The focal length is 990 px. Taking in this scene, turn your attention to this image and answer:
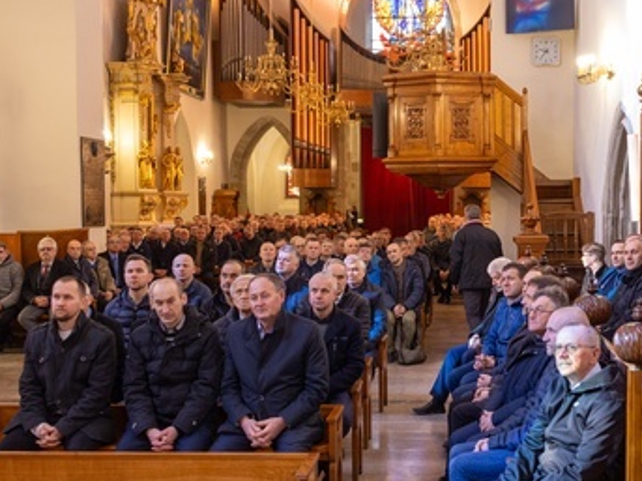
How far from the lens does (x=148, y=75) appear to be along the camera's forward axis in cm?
1483

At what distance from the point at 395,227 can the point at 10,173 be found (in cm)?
1182

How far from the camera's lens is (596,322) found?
4.25 meters

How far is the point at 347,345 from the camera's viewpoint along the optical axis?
5.37 m

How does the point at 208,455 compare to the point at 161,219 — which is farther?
the point at 161,219

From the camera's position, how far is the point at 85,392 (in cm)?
473

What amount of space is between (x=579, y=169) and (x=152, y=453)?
1007cm

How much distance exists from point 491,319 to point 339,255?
3498 mm

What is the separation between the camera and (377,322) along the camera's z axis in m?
7.17

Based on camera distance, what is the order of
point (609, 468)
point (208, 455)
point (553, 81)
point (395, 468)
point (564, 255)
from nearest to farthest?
point (609, 468)
point (208, 455)
point (395, 468)
point (564, 255)
point (553, 81)

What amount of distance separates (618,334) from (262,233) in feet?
43.0

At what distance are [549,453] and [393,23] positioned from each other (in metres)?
20.3

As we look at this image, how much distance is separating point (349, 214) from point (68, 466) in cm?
1756

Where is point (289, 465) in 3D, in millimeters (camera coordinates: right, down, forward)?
(-118, 870, 3872)

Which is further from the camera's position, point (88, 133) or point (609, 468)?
point (88, 133)

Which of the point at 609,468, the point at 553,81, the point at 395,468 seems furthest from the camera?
the point at 553,81

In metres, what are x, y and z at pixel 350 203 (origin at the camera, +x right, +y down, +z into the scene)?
(0.69, -0.83, 22.13)

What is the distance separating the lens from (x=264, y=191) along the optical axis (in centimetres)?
2592

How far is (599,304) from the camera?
168 inches

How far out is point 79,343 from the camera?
4.74m

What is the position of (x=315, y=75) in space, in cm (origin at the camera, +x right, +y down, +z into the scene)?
(-8, -330, 2001)

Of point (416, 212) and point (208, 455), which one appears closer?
point (208, 455)

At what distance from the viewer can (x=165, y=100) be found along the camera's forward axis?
16322mm
